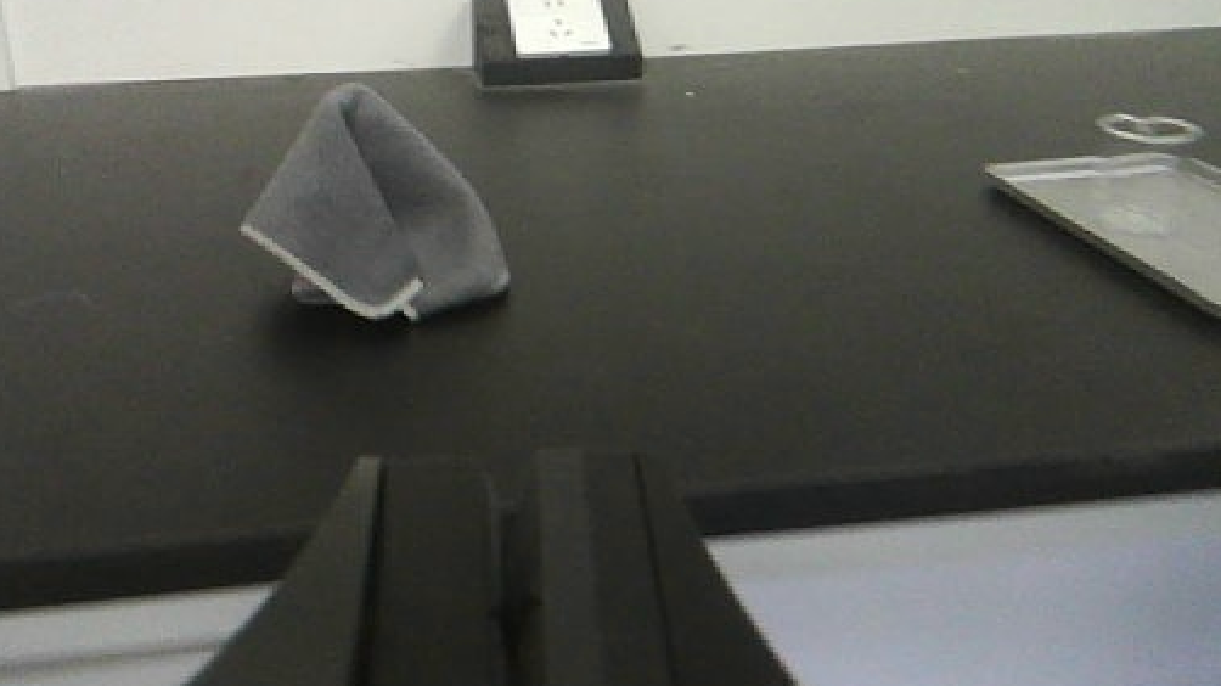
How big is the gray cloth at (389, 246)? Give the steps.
Physical size ≈ 12.0 cm
Opposite edges: (292, 148), (448, 305)
Size in the image = √((448 - 292)² + (305 - 148)²) = 221 px
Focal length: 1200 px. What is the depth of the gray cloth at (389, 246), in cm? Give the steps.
Depth = focal length × physical size / size in the image = 1200 × 12.0 / 221 = 65.2 cm
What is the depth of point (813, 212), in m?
0.75
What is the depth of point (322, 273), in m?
0.60
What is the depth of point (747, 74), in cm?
108.9
